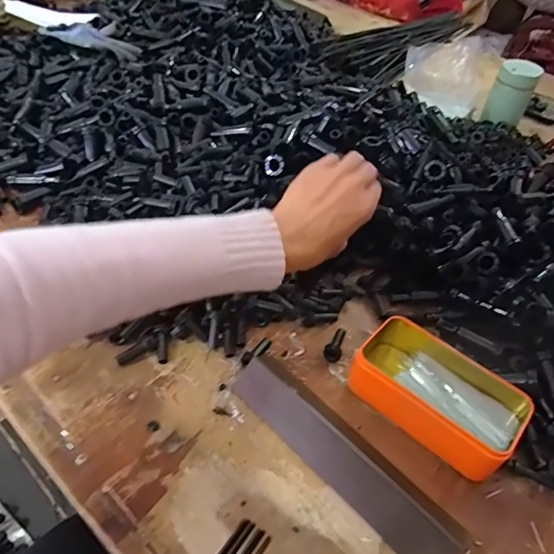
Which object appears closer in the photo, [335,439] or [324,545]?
[324,545]

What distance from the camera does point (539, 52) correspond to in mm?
1801

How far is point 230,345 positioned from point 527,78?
63.9 cm

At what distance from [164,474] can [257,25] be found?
835 millimetres

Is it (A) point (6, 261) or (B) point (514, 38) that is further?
(B) point (514, 38)

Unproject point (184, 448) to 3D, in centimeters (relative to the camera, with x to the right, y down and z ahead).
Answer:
(-7.9, 14.6, 39.7)

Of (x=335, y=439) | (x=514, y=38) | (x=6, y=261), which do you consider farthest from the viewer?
(x=514, y=38)

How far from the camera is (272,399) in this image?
1.379 feet

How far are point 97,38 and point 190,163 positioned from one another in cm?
44.4

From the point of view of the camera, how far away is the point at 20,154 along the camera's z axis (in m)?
0.62

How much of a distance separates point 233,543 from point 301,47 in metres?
0.85

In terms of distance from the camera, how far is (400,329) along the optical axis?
47.3 centimetres

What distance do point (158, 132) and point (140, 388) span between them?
337mm

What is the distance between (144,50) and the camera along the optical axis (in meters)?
0.86

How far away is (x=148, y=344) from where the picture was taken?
1.495 ft

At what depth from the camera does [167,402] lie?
16.71 inches

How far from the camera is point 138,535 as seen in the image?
1.143 ft

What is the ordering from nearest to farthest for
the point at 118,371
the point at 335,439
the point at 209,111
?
the point at 335,439 → the point at 118,371 → the point at 209,111

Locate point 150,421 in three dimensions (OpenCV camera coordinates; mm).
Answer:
(-111, 126, 410)

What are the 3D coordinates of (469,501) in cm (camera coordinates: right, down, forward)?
(15.8, 18.4, 38.4)

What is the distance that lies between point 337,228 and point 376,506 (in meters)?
0.23

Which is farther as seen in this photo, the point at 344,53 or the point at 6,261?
the point at 344,53

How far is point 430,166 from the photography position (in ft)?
1.81
